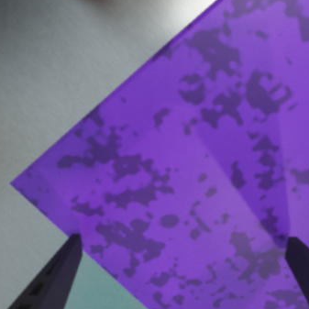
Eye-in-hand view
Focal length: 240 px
Which one is closer up, the point at (263, 215) or the point at (29, 6)?
The point at (263, 215)
Does the point at (123, 30) lie beyond 31 cm of the camera? True or false?
True
Quick one: the point at (221, 248) nearer the lens than the point at (0, 56)? True or false?
True
From the camera, how far is the point at (184, 9)?
64.5 cm
Next, the distance between the point at (57, 81) and the point at (123, 30).
26.4 cm
From the point at (184, 9), how far is the point at (0, 56)?
58.1 cm
I'd like the distance from the camera to the point at (57, 81).
74.5 cm
